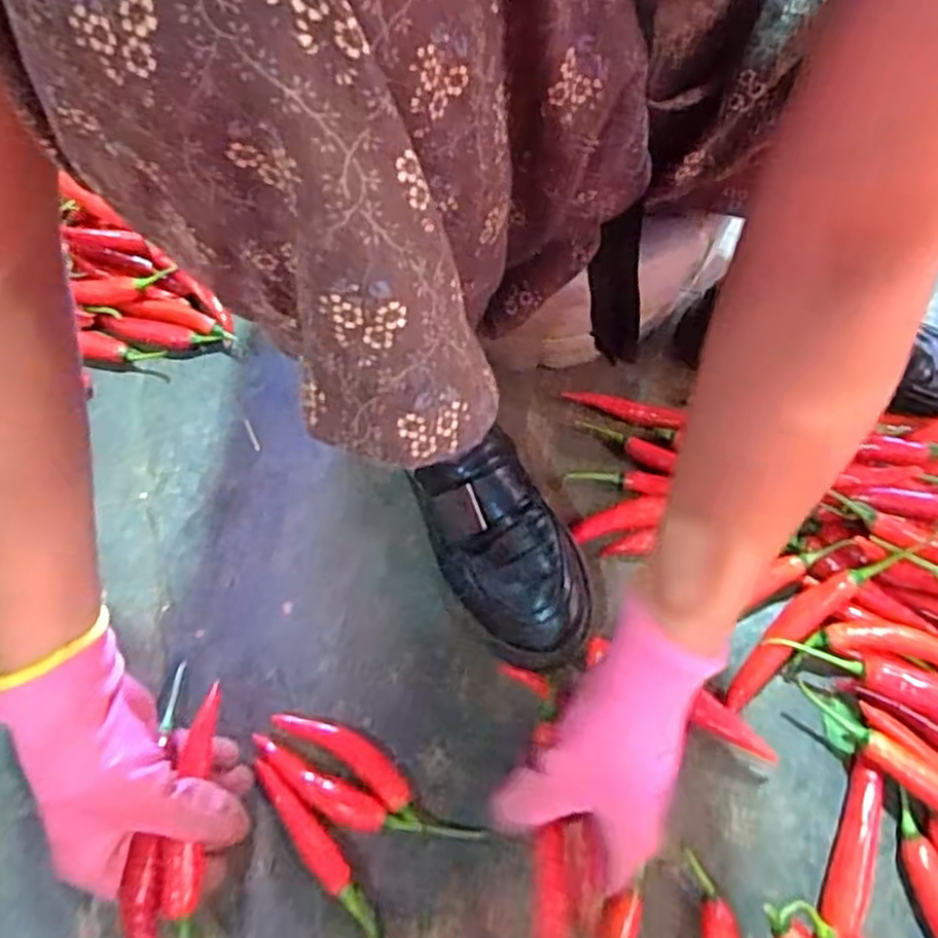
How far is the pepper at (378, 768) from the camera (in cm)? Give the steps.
Edges: (295, 714), (464, 839)
True size: about 12.3 cm
Apparent size = sqrt((464 - 295)^2 + (839 - 714)^2) = 210 px
Focal length: about 760 px
Distance from the camera = focal length * true size / apparent size = 760 * 12.3 / 210 = 44.5 cm
